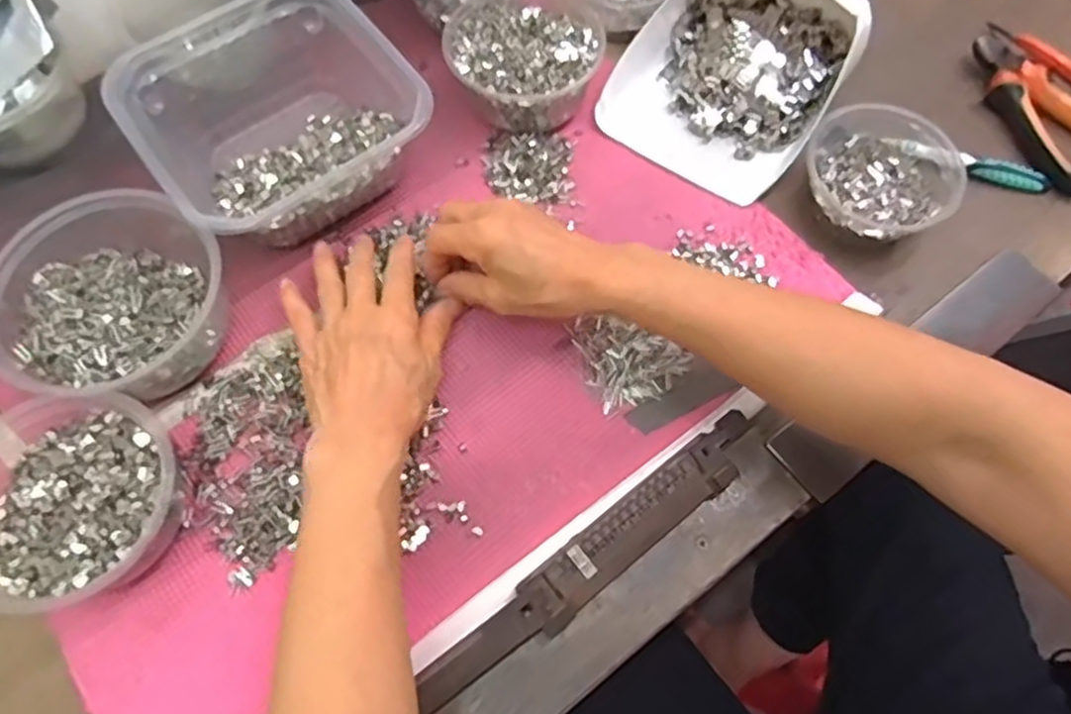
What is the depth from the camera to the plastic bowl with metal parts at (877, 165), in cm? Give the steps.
Edge pixels: (806, 173), (967, 173)
Physical size across the line of sight ≈ 11.7 cm
Size in pixels = 967 − 806 = 161 px
Focal length ≈ 710 px
Distance from the camera = focal length × physical size ÷ size in pixels = 710 × 11.7 ÷ 161 = 51.6 cm
